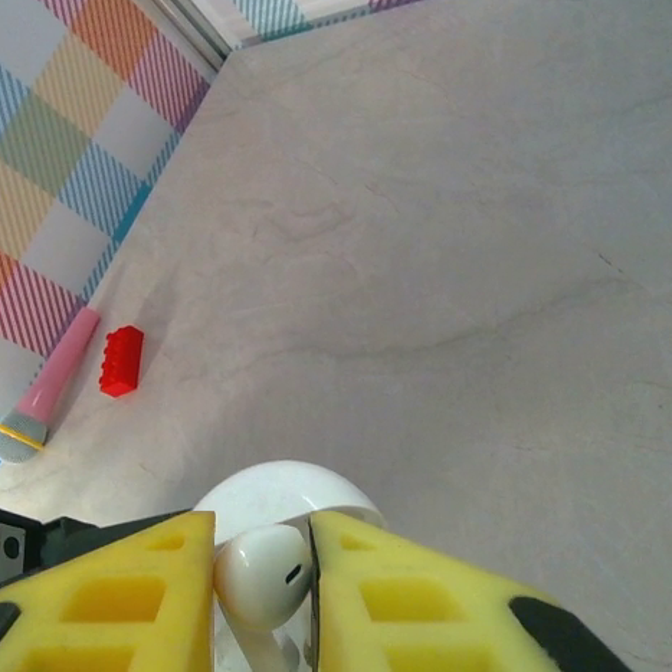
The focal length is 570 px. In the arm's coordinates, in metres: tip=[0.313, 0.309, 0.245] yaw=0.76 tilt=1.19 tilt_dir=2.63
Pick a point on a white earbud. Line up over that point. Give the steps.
White earbud: pixel (261, 574)
Going straight down, the gripper lands at: (262, 541)
Error right in the picture ~ 0.006 m
Error up in the picture ~ -0.007 m
Picture right, in the arm's axes = (cos(yaw), sin(yaw)) = (cos(0.76), sin(0.76)) = (0.725, 0.689)
Picture up, in the arm's axes = (-sin(yaw), cos(yaw)) = (-0.689, 0.725)
Move = error right * picture right + error up * picture up = 0.006 * (0.725, 0.689) + (-0.007) * (-0.689, 0.725) = (0.009, -0.001) m
New position = tip + move = (0.313, 0.309) + (0.009, -0.001) = (0.322, 0.308) m
Length of the move = sqrt(0.009**2 + (-0.001)**2) = 0.009 m
Lined up before moving (within 0.02 m)? 0.009 < 0.02, so yes
